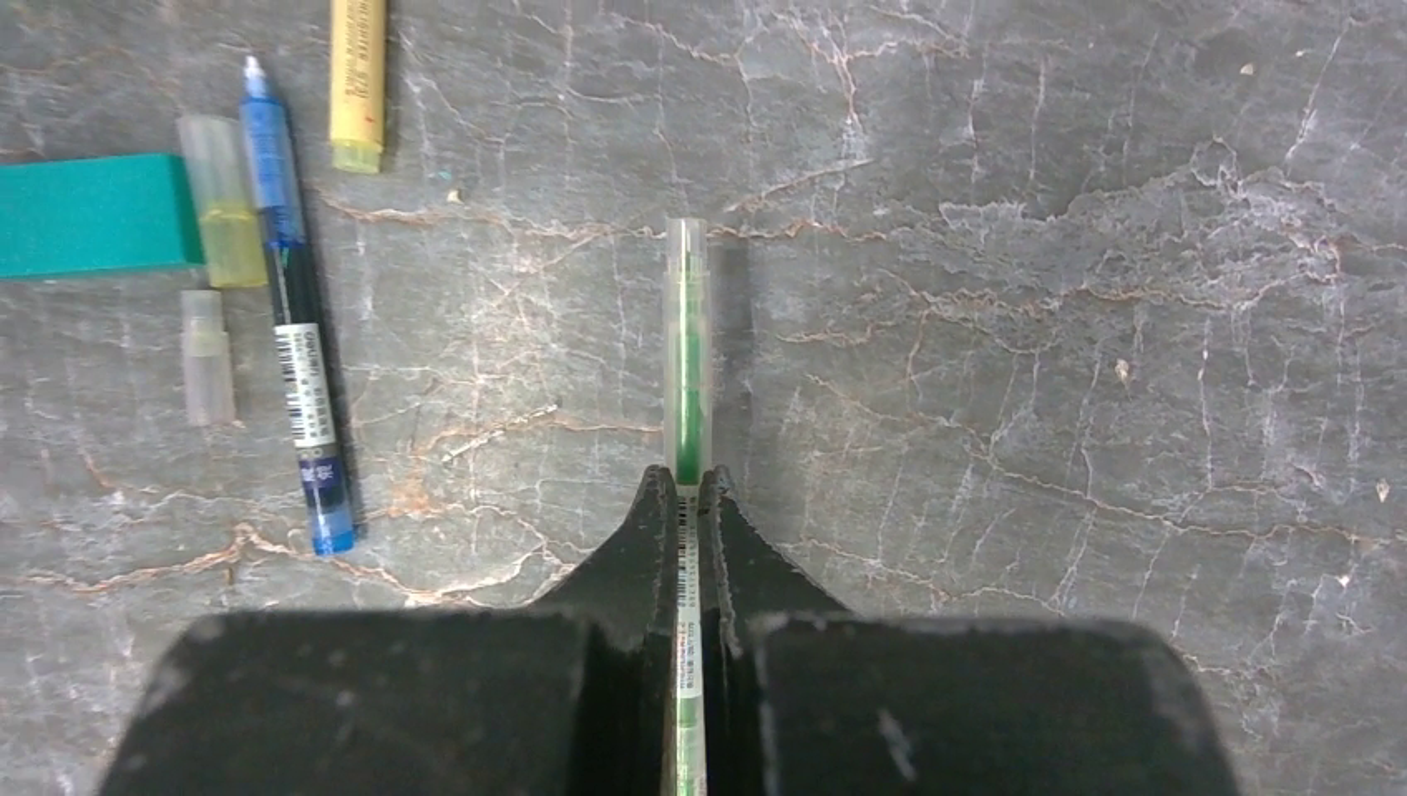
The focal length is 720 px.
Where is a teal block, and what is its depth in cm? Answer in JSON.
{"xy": [95, 214], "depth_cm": 16.4}
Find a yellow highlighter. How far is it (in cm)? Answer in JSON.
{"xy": [369, 136], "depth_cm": 16.4}
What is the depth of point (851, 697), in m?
0.032
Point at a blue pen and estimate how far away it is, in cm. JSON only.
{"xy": [261, 111], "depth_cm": 16.5}
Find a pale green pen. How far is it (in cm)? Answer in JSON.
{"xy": [686, 289], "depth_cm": 17.1}
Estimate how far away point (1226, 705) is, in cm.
18.5
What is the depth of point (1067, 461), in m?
0.178
